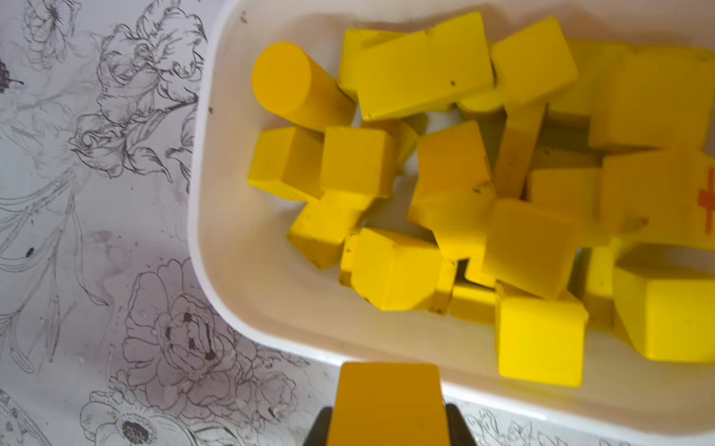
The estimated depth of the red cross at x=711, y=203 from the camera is 0.116 meters.
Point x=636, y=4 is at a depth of 0.133 meters.
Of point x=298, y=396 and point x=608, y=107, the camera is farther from point x=298, y=396.
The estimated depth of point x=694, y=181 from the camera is 0.112 meters.
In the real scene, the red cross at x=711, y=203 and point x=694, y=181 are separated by 0.013 meters, point to point.
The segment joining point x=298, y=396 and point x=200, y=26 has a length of 0.233 meters.
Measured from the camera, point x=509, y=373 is 0.139 meters away.
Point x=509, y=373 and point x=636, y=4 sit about 0.142 meters from each other.
